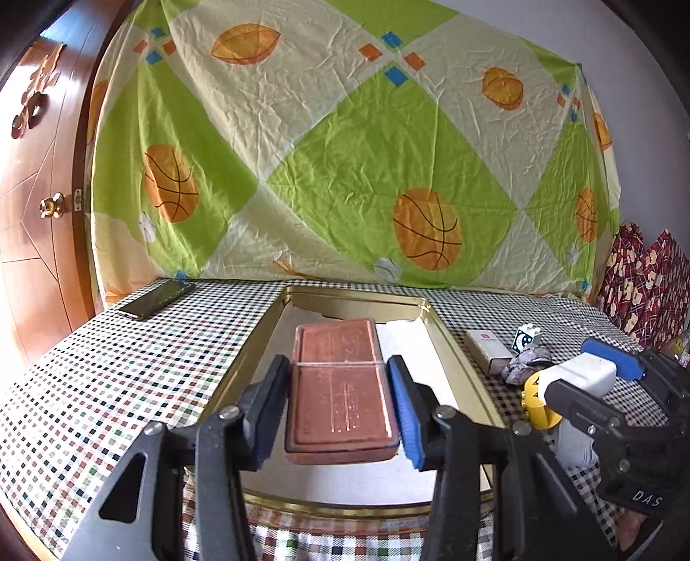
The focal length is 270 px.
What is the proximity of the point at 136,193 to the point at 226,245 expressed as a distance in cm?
24.3

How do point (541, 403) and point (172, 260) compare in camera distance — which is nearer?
point (541, 403)

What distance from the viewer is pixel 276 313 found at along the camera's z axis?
0.316 m

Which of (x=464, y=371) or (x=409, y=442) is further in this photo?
(x=464, y=371)

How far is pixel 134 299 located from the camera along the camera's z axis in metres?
0.385

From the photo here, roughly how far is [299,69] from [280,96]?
70mm

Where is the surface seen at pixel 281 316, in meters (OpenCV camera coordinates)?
(-0.073, 0.027, 0.336)

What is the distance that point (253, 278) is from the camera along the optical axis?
1.662 feet

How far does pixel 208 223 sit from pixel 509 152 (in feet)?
2.131

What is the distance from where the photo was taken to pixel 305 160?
416 mm

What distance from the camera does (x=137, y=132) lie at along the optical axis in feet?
1.133

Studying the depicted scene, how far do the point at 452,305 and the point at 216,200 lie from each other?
1.604ft

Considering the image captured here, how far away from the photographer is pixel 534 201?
46.2 centimetres

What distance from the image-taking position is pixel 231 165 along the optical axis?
0.419 metres

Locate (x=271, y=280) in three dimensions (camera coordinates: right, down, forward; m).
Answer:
(-0.132, -0.030, 0.517)

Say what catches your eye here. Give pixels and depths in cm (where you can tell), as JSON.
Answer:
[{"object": "red patterned cloth", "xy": [643, 281]}, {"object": "wooden door", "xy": [39, 194]}, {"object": "checkered tablecloth", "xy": [108, 367]}, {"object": "green-and-cream basketball-print sheet", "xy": [345, 151], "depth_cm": 41.6}]

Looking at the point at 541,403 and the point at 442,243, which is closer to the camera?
the point at 541,403

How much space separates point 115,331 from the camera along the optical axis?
0.914 ft
